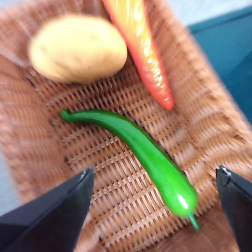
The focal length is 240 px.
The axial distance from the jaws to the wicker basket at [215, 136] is four inches.
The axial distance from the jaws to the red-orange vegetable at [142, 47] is six inches.
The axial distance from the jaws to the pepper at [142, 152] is four inches.
